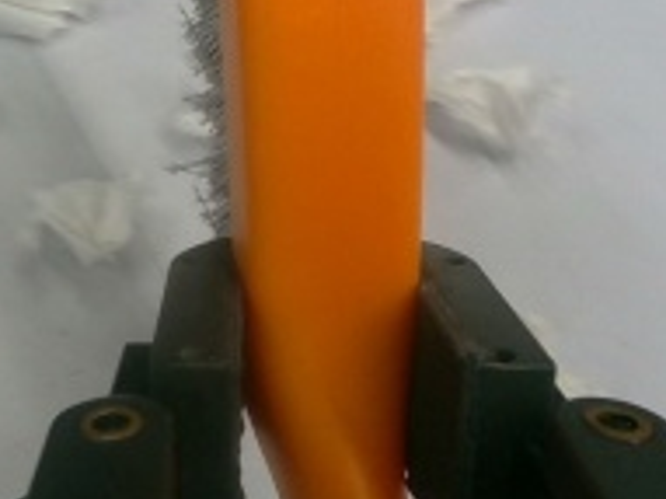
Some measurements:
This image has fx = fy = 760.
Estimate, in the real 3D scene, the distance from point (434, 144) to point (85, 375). 13.8 cm
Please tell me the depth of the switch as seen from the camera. switch not found
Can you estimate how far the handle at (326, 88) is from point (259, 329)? 2.9 cm
